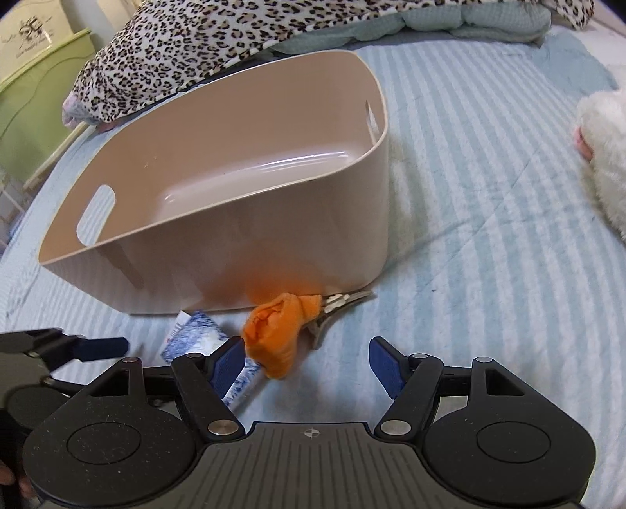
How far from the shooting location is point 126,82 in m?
0.54

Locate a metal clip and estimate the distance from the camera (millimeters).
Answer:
(337, 305), 185 millimeters

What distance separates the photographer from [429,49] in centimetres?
40.0

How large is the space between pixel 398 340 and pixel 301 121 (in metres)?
0.23

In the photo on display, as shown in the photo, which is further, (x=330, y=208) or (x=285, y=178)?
(x=285, y=178)

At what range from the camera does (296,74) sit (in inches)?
8.95

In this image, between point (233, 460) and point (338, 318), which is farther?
point (338, 318)

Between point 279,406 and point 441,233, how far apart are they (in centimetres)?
17.0

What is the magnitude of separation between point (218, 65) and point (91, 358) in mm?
648

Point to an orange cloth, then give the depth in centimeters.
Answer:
(274, 333), 16.8 centimeters

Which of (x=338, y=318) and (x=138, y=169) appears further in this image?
(x=138, y=169)

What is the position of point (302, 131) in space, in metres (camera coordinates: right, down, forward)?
(-0.010, -0.150, 0.280)

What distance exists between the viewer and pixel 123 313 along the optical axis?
0.864 feet

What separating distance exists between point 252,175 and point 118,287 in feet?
0.62

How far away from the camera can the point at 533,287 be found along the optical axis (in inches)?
6.44

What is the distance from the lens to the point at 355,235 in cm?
14.9

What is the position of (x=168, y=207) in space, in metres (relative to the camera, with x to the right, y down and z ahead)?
(-0.181, -0.086, 0.331)

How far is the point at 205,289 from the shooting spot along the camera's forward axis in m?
0.19

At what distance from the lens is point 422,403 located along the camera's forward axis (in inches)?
2.61
